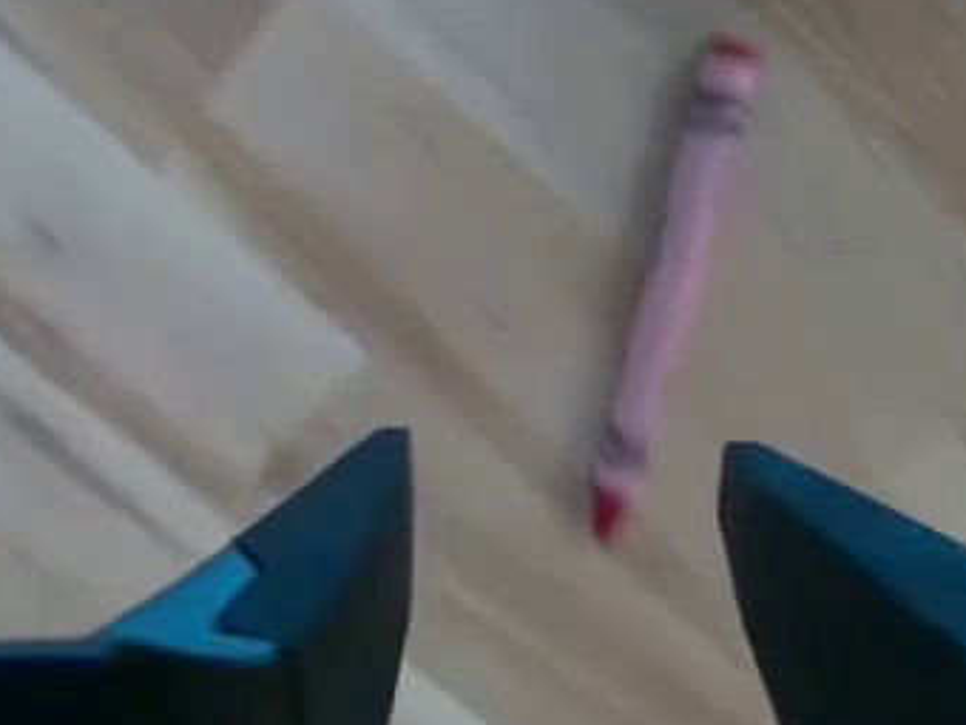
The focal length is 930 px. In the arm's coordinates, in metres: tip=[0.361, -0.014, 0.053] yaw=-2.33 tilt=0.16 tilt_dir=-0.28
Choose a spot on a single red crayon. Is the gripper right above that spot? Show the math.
Single red crayon: pixel (671, 288)
Going straight down, the gripper lands at: (589, 347)
Offset right in the image ≈ 0.014 m
Offset up in the image ≈ 0.011 m
Image right, in the arm's axes = (cos(yaw), sin(yaw)) = (cos(-2.33), sin(-2.33)) = (-0.688, -0.725)
Image up, in the arm's axes = (-sin(yaw), cos(yaw)) = (0.725, -0.688)
Move = offset right × image right + offset up × image up = 0.014 × (-0.688, -0.725) + 0.011 × (0.725, -0.688) = (-0.002, -0.018) m
Target = tip + move = (0.361, -0.014) + (-0.002, -0.018) = (0.359, -0.032) m
Length of the move = √((-0.002)² + (-0.018)²) = 0.018 m
Lined up (within 0.02 m)? 0.018 < 0.02, so yes
